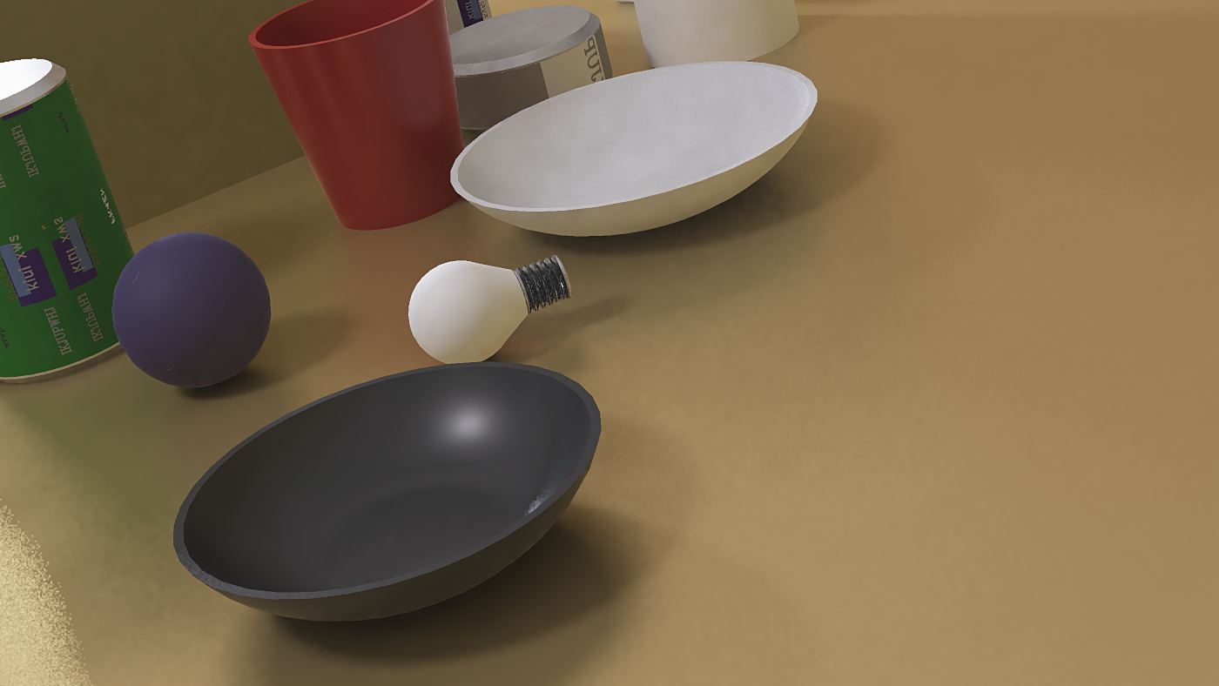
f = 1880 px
What distance is the bowl near <636, 148> from the camera at (meters)?
0.80 meters

Farther one, the can near <524, 61> or the bulb near <480, 306>?
The can

What's the camera depth reading for the point at <575, 63> (meters)?
0.87 meters

Which sits further from the lens, the ball near <191, 310> or the point at <560, 121>?
The point at <560, 121>

